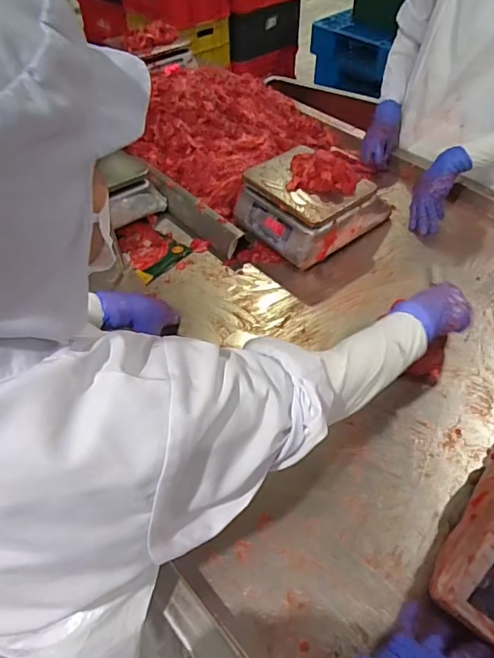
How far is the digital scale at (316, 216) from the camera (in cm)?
104.2
